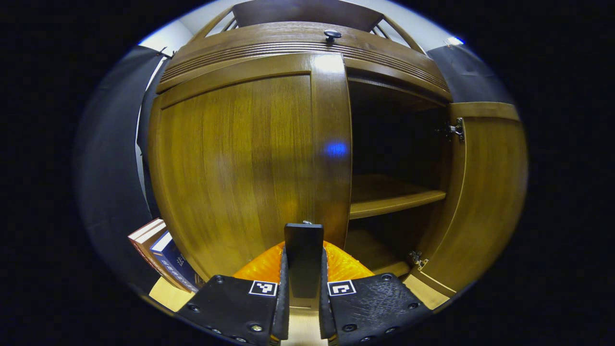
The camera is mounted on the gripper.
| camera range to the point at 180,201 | 15.4 centimetres |
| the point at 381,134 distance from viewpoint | 47.7 centimetres |
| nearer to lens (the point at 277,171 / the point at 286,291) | The point at 286,291 |
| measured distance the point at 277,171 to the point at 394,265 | 47.9 centimetres |
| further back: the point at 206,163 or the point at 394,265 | The point at 394,265 |
